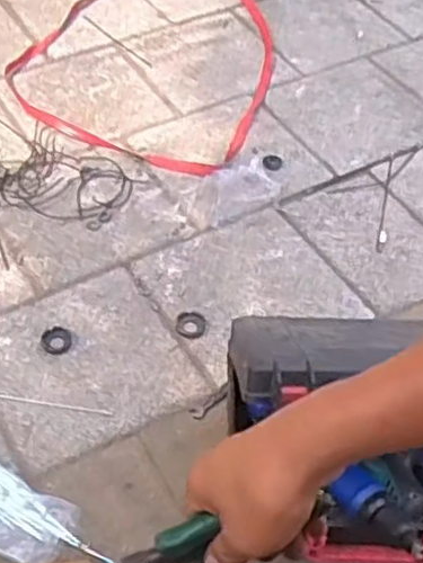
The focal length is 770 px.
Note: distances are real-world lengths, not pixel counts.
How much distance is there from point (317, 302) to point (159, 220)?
0.252 m

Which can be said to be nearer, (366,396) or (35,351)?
(366,396)

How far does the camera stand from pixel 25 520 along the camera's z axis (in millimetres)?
791

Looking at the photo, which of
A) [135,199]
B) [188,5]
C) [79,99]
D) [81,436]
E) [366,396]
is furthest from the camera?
[188,5]

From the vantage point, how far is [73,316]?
0.986 metres

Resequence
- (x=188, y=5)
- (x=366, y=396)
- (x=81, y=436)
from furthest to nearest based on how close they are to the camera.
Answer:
1. (x=188, y=5)
2. (x=81, y=436)
3. (x=366, y=396)

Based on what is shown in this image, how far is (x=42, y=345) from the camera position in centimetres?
95.3

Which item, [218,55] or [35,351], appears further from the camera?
[218,55]

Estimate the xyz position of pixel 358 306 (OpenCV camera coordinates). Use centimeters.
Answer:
(19.3, 3.4, 103.4)

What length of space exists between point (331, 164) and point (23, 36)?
586 mm

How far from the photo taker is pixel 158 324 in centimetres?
99.2

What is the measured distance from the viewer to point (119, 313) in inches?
39.04

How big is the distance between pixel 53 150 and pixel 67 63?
0.733 feet

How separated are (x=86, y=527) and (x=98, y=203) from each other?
0.485 meters

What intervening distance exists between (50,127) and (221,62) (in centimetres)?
33.3

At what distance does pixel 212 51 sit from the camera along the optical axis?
1.364 m

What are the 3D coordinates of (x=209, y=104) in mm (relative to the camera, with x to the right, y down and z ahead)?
(-5, -286, 1271)

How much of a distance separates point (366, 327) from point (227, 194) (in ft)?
1.249

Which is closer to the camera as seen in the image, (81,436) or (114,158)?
(81,436)

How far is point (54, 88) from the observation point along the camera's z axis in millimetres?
1273

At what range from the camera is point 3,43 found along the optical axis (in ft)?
4.399

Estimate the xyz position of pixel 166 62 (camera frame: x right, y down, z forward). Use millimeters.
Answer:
(-78, -371, 1333)

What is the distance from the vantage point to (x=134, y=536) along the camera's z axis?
80.1cm
